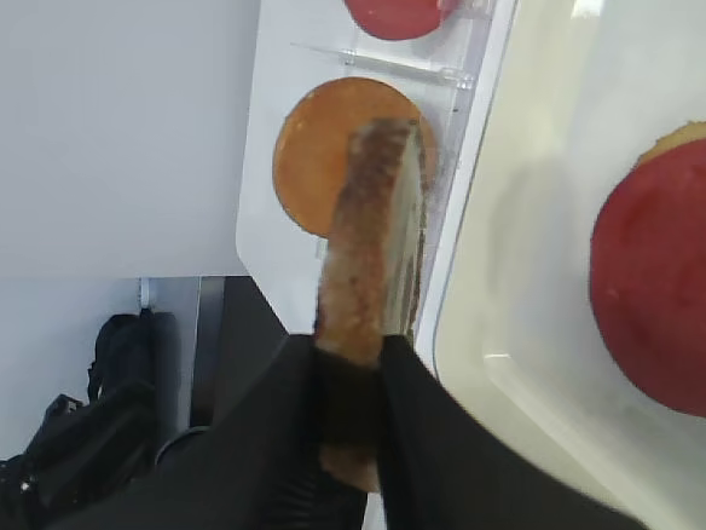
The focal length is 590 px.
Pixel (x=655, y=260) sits 19.4cm from the camera.
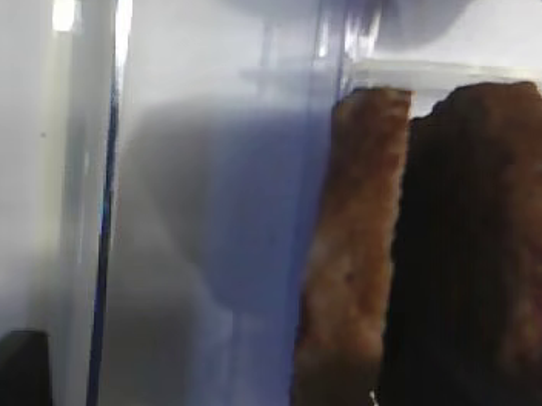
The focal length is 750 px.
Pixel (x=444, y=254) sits 14.4cm from the camera.
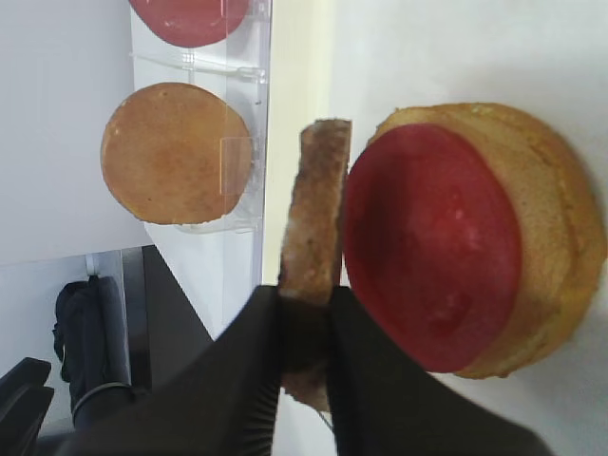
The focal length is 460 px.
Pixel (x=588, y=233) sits 12.3cm from the camera.
